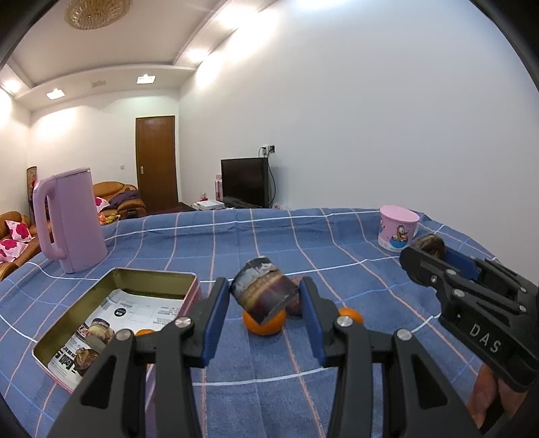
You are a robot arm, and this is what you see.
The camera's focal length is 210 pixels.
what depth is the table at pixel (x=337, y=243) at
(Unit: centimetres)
44.7 centimetres.
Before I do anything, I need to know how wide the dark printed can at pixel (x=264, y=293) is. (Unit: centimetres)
3.4 centimetres.
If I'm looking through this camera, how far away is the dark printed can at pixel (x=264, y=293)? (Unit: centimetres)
10.7 centimetres.
